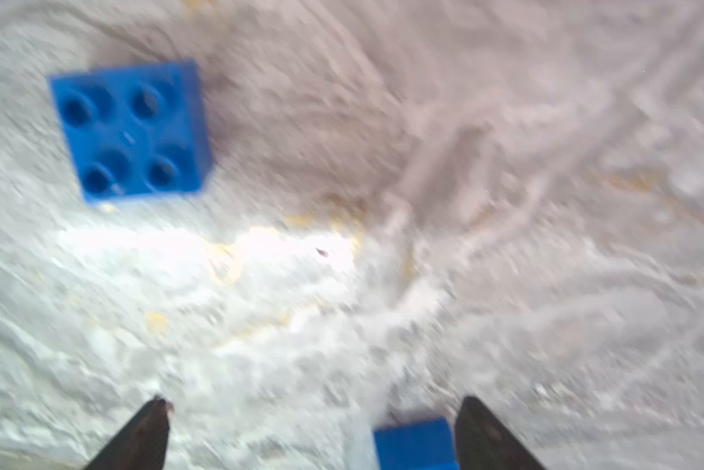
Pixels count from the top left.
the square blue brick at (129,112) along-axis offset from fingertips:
2.9 cm
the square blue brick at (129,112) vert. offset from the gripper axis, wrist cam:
Up 6.3 cm
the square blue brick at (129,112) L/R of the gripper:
Left
